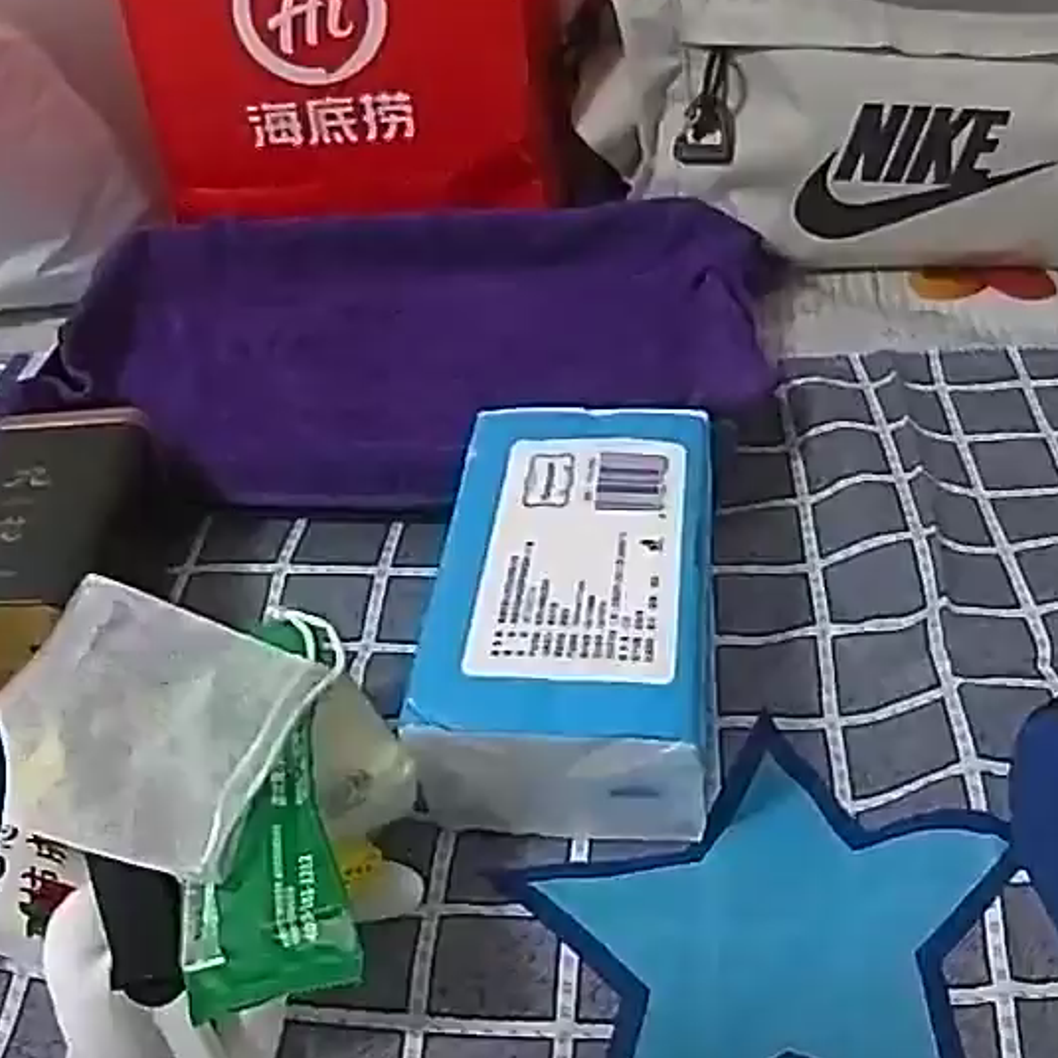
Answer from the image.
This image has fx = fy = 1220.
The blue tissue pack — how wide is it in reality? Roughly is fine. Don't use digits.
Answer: Nine centimetres
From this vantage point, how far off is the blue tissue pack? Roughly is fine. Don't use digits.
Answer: Thirty-six centimetres
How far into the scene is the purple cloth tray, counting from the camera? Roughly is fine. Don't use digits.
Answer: Sixty-one centimetres
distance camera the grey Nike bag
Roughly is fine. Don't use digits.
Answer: Sixty centimetres
